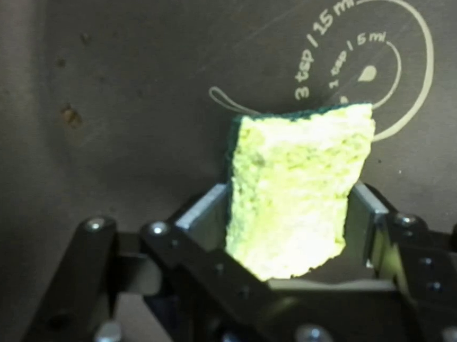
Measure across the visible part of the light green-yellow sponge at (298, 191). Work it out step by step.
True size ≈ 4.5 cm
Edges: (232, 187), (348, 194)
Size in the image = √((348 − 232)² + (194 − 187)²) = 116 px
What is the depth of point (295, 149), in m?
0.13
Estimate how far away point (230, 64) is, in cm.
14.1
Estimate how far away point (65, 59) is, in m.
0.13
